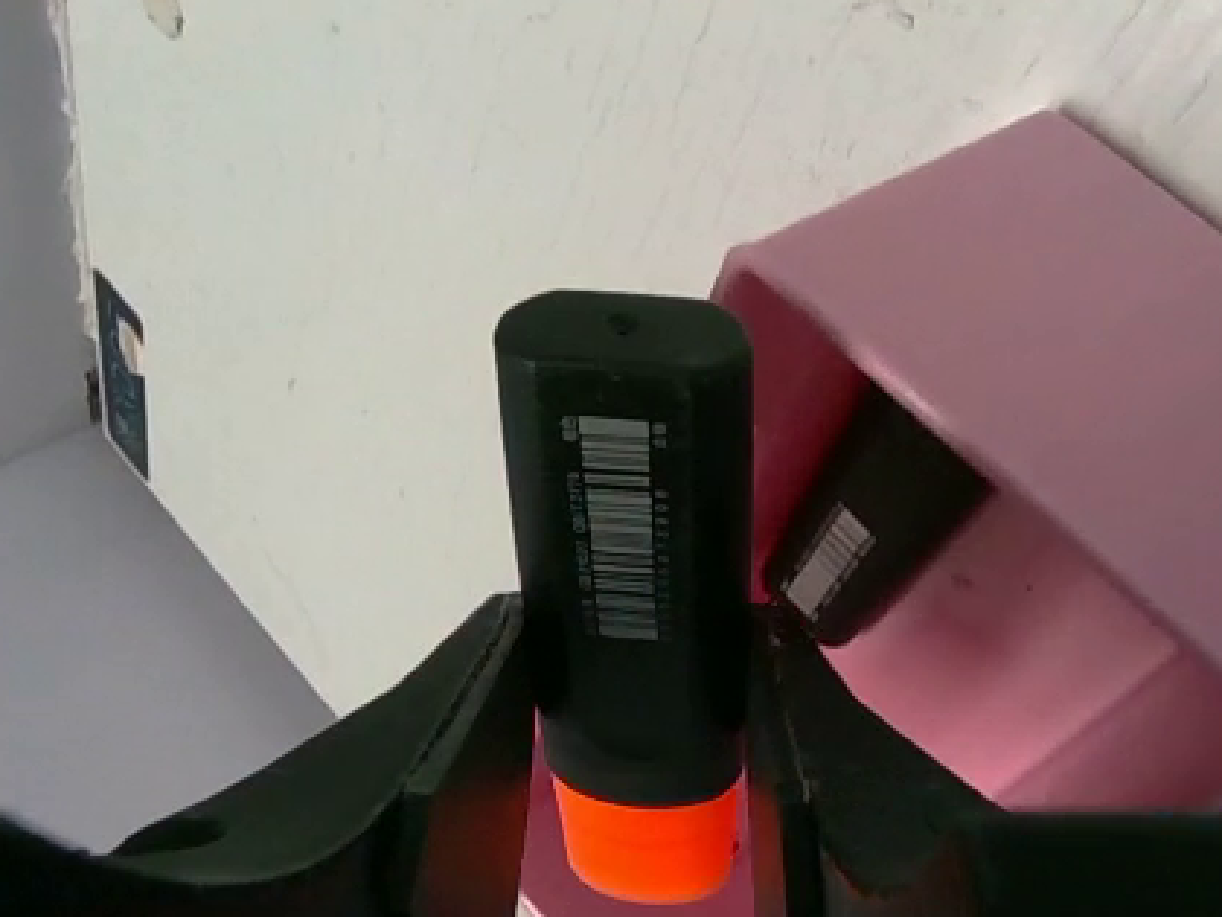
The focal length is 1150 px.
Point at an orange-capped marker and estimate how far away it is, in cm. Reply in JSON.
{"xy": [627, 391], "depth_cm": 11.3}
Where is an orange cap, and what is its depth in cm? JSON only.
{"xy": [632, 851], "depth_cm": 15.3}
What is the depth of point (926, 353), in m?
0.118
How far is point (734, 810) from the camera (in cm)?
15.6
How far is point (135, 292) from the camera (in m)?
0.431
